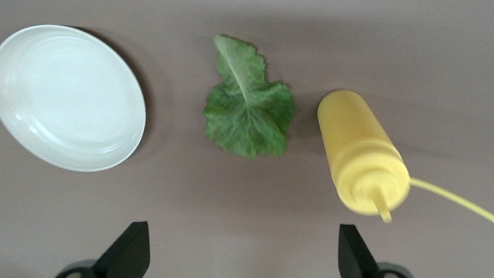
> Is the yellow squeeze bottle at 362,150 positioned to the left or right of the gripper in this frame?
right
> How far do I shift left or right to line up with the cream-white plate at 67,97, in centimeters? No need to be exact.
26 cm left
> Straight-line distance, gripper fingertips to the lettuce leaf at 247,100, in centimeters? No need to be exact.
roughly 25 cm
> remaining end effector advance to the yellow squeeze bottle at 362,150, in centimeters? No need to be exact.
roughly 11 cm
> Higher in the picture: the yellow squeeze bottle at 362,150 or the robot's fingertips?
the yellow squeeze bottle at 362,150
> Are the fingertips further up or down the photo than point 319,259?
up
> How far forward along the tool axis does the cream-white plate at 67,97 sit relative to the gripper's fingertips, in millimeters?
roughly 275 mm
